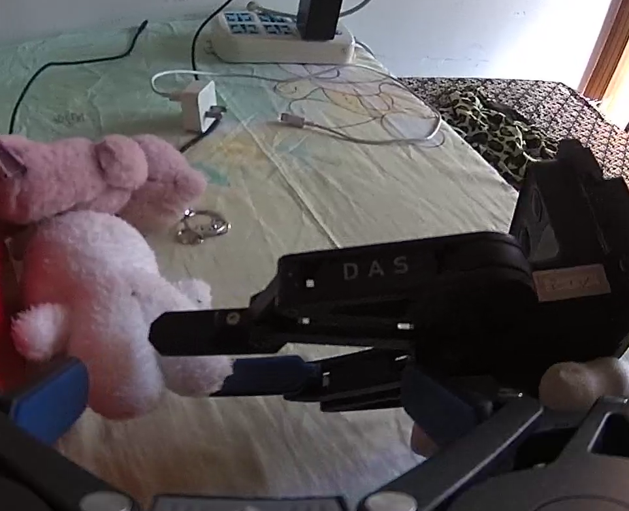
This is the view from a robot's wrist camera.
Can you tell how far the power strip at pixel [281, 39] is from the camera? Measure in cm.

50.3 centimetres

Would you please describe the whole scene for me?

A black gripper with blue pads reaches over a surface covered by a pale cloth, with soft pink plush toys on the left. Cables, a power strip and a white charger lie towards the back, near a plain wall. A patterned dark fabric is visible on the right.

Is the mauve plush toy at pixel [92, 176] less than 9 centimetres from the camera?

Nope

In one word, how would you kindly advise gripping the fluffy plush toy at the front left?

Gently

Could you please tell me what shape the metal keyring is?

The metal keyring is round, like a loop.

